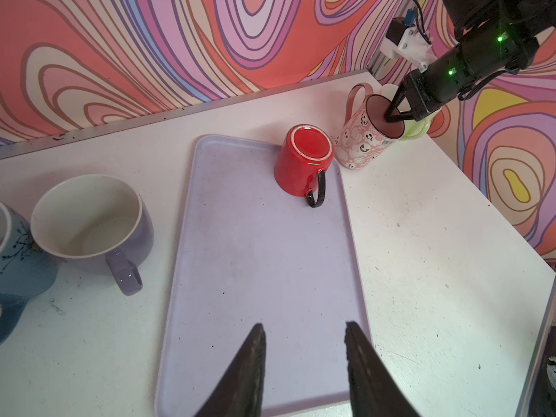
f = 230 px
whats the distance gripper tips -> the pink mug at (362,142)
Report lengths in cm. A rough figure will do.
38
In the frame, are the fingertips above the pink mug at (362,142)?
no
